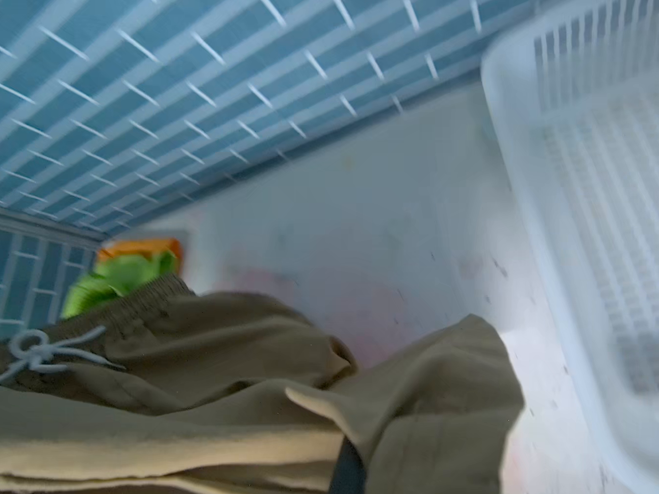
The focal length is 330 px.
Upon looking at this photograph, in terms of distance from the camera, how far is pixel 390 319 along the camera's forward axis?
0.40 m

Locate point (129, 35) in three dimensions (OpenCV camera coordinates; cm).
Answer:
(-21.9, -22.1, 39.0)

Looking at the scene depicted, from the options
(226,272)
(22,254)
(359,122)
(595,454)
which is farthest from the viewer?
(22,254)

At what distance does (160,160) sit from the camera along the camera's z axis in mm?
599

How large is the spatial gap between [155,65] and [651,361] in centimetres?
59.9

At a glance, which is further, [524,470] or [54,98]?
[54,98]

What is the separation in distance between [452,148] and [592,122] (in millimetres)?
149

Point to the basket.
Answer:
(649, 241)

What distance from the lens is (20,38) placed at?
1.304ft

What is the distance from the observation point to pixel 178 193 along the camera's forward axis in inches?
27.77

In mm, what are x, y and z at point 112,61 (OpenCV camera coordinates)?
(-256, -209, 423)

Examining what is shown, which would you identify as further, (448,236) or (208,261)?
(208,261)

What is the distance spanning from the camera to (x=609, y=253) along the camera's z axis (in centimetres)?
29.2

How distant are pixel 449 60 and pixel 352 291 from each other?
30.3 centimetres

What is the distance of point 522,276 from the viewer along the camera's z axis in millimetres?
330

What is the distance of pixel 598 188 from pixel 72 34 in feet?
1.91

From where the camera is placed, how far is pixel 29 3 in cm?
36.1

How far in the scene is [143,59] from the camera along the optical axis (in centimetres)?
41.8
